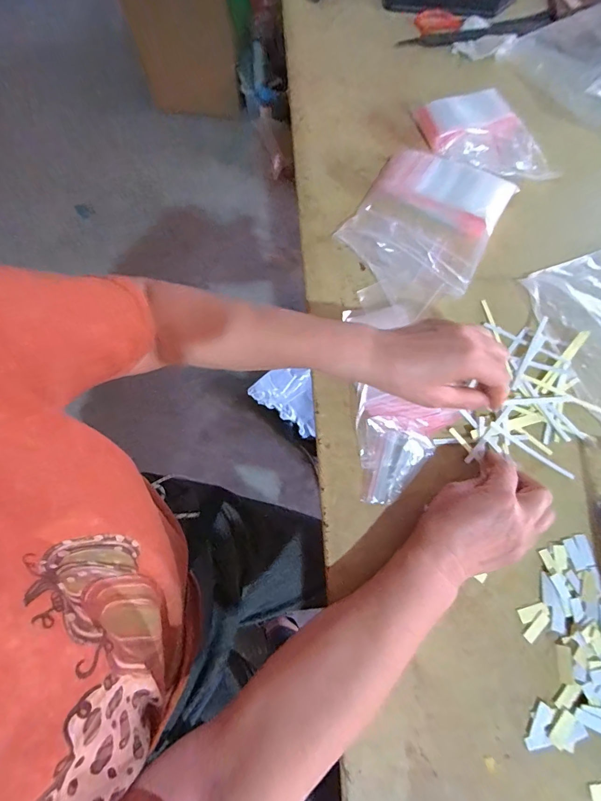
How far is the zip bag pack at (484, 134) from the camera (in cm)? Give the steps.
Endpoints: (413, 113), (555, 176)
Actual span ≈ 21.7 cm
Span in pixels = sqrt((555 - 413)^2 + (176 - 113)^2) = 155 px
Focal length ≈ 370 px
Depth = focal length * actual span / span in pixels = 370 * 21.7 / 155 = 51.8 cm
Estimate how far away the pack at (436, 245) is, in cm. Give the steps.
Endpoints: (442, 157), (365, 307)
Actual span ≈ 20.8 cm
Span in pixels = sqrt((442 - 365)^2 + (307 - 157)^2) = 169 px
Depth = focal length * actual span / span in pixels = 370 * 20.8 / 169 = 45.5 cm
